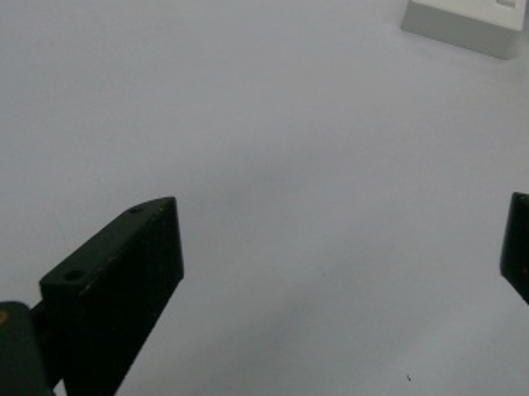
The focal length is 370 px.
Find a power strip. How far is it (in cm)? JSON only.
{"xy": [468, 14], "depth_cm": 27.9}
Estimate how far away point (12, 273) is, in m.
0.153
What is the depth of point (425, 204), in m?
0.193
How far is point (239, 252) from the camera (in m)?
0.167
